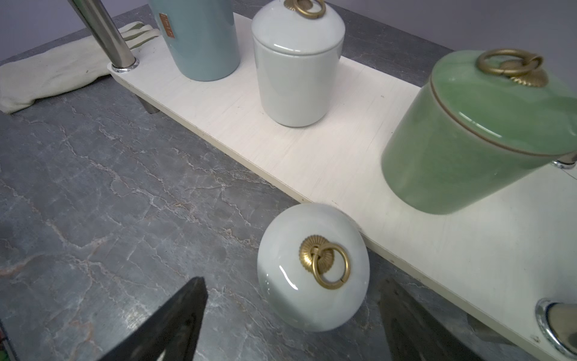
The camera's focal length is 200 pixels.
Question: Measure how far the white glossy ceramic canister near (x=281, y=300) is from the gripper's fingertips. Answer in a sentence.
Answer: Measured at the fingertips, my distance to the white glossy ceramic canister near (x=281, y=300) is 3.3 centimeters.

